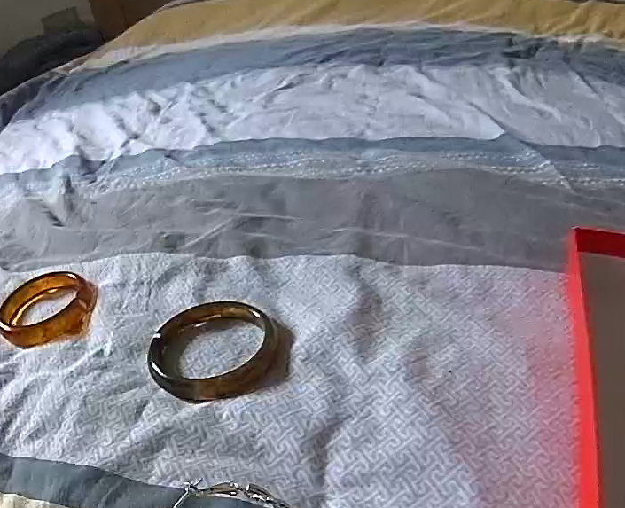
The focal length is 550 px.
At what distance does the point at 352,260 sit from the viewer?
35.7 centimetres

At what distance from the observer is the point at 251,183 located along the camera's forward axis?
0.497 meters

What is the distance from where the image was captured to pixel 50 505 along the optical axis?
220mm

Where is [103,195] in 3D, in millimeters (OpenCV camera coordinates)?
(-211, -68, 538)

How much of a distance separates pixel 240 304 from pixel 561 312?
191mm

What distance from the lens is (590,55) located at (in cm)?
92.2

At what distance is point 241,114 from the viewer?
2.305 feet

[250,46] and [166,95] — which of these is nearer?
[166,95]

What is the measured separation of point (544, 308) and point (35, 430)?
11.75 inches

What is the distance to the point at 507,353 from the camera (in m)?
0.273

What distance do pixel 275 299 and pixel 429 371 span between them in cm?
11.0

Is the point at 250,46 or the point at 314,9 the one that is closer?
the point at 250,46

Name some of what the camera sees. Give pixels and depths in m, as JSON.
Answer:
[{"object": "red box", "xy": [591, 418], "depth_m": 0.192}]

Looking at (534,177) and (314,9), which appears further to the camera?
(314,9)

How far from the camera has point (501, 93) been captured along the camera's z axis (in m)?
0.676

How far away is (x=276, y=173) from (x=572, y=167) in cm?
27.7

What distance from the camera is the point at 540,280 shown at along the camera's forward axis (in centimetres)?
32.0

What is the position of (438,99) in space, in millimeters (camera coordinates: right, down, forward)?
(161, -201, 668)
